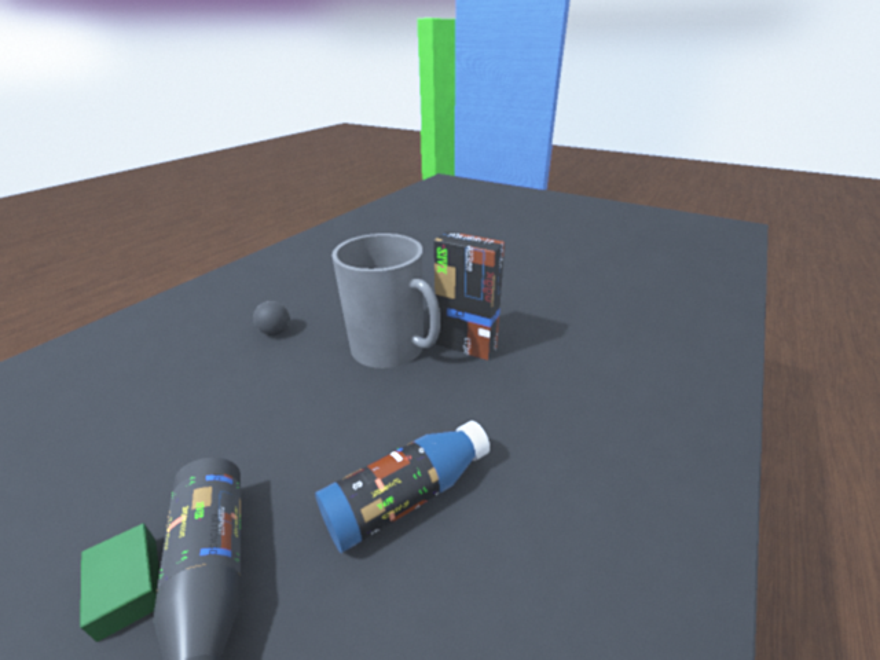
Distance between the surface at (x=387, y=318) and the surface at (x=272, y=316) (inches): 6.3
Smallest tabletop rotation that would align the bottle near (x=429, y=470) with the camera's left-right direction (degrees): 34
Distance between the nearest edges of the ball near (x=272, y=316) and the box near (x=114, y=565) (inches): 9.9
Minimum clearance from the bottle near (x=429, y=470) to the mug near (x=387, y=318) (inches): 4.3
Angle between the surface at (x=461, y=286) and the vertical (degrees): 0
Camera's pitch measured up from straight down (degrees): 56
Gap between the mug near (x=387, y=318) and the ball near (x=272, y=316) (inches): 3.2
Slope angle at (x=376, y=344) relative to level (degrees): 88
